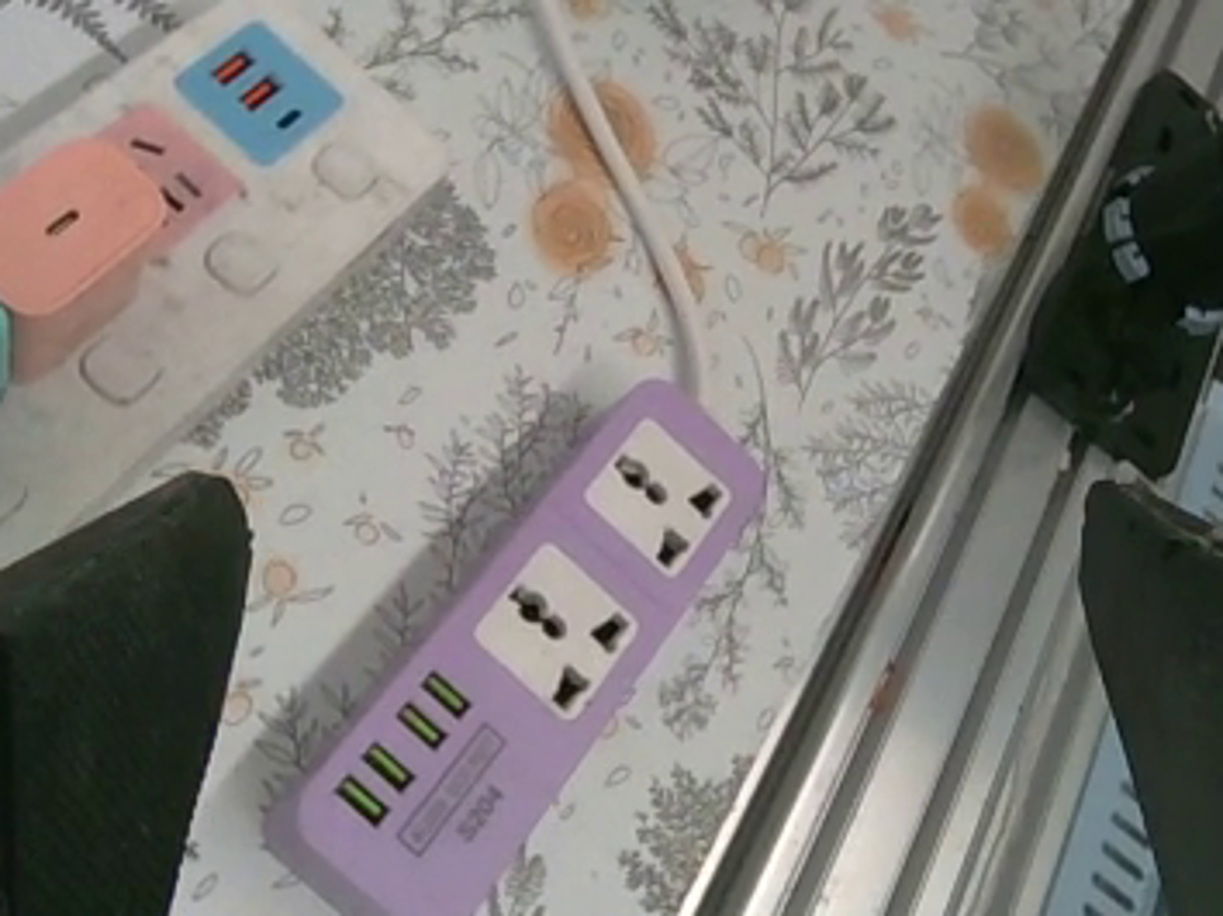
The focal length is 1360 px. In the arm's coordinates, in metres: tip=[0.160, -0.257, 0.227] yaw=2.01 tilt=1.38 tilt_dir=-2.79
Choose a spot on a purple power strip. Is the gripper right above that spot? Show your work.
Purple power strip: pixel (409, 817)
Where the gripper would land: (294, 782)
Error right in the image ≈ 0.026 m
Error up in the image ≈ -0.006 m
Image right, in the arm's axes = (cos(yaw), sin(yaw)) = (cos(2.01), sin(2.01)) = (-0.425, 0.905)
Image up, in the arm's axes = (-sin(yaw), cos(yaw)) = (-0.905, -0.425)
Move = error right × image right + error up × image up = 0.026 × (-0.425, 0.905) + (-0.006) × (-0.905, -0.425) = (-0.006, 0.026) m
New position = tip + move = (0.160, -0.257) + (-0.006, 0.026) = (0.154, -0.231) m
Distance to move = √((-0.006)² + 0.026²) = 0.027 m
Lined up (within 0.02 m)? 0.027 ≥ 0.02, so no
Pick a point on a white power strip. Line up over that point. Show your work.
White power strip: pixel (63, 437)
Where the gripper would land: (294, 782)
Error right in the image ≈ -0.063 m
Error up in the image ≈ 0.070 m
Image right, in the arm's axes = (cos(yaw), sin(yaw)) = (cos(2.01), sin(2.01)) = (-0.425, 0.905)
Image up, in the arm's axes = (-sin(yaw), cos(yaw)) = (-0.905, -0.425)
Move = error right × image right + error up × image up = -0.063 × (-0.425, 0.905) + 0.070 × (-0.905, -0.425) = (-0.037, -0.087) m
New position = tip + move = (0.160, -0.257) + (-0.037, -0.087) = (0.123, -0.344) m
Distance to move = √((-0.037)² + (-0.087)²) = 0.095 m
Lined up already (within 0.02 m)? 0.095 ≥ 0.02, so no
